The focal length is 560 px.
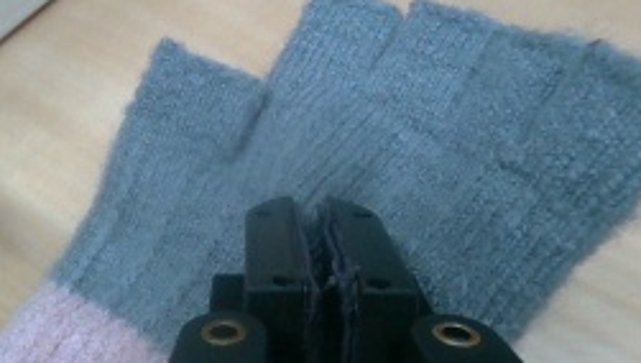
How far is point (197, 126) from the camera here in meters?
0.14

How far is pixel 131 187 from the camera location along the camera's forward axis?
5.44 inches

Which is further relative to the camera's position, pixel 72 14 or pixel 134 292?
pixel 72 14

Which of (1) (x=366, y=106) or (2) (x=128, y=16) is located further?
(2) (x=128, y=16)

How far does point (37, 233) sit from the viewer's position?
0.634 ft

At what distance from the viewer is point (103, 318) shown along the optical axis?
0.406ft

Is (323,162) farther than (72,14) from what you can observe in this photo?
No

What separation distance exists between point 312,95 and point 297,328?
0.272 ft

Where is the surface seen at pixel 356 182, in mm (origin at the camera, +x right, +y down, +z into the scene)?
(8, 0, 129)

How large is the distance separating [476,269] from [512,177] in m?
0.02

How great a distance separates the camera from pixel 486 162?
126 millimetres

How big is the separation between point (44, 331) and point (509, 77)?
0.13 meters

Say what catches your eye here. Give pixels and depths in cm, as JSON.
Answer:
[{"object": "grey-pink glove", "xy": [427, 108], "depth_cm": 14.0}]

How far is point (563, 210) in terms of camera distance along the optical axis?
0.375 feet

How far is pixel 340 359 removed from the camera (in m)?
0.08

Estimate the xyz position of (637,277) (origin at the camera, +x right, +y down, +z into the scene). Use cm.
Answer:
(10.6, 3.3, 19.9)

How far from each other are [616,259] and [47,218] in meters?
0.20

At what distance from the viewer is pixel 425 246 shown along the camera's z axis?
0.12 metres
